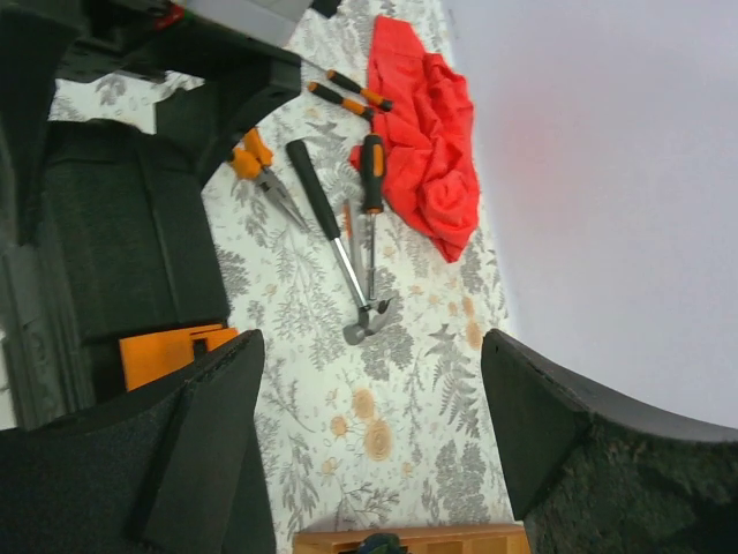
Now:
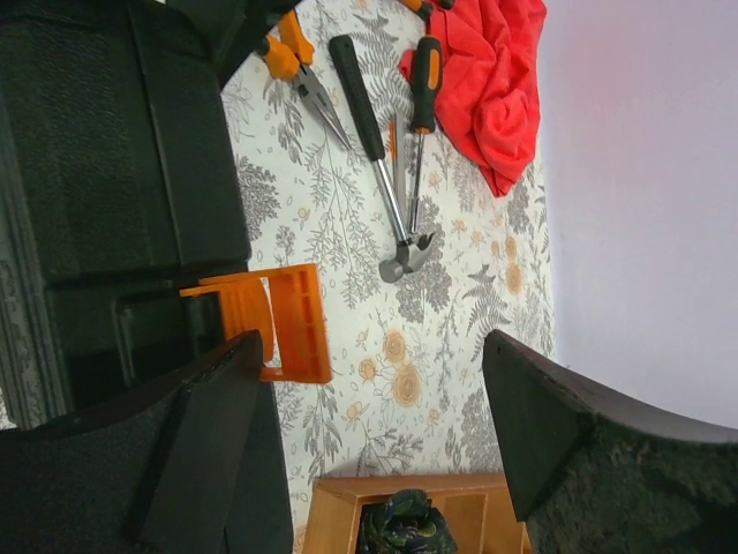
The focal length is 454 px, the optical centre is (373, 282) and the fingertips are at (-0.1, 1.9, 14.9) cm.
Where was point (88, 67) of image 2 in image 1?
[110, 189]
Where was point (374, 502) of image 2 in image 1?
[350, 549]
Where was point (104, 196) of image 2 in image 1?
[123, 277]
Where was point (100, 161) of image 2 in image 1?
[120, 252]
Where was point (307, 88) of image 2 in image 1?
[268, 184]
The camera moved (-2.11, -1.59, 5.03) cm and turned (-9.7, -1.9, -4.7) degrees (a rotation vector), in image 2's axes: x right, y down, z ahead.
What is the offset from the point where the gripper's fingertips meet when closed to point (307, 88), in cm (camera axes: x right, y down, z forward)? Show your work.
Match in image 1: (268, 184)
Lens distortion: small, but the parallax is too slight for a reliable depth
Depth by eye ≈ 34.6 cm
Right of the camera = (x − centre x) × depth ÷ focal length = (307 − 373) × 34.6 ÷ 454 = -5.0 cm
Down from the camera = (y − centre y) × depth ÷ focal length = (88 − 282) × 34.6 ÷ 454 = -14.8 cm
Offset = (right, down, depth) − fingertips = (-5.0, -14.8, 34.6) − (-0.1, 1.9, 14.9) = (-4.9, -16.7, 19.7) cm
Between the fingers? no
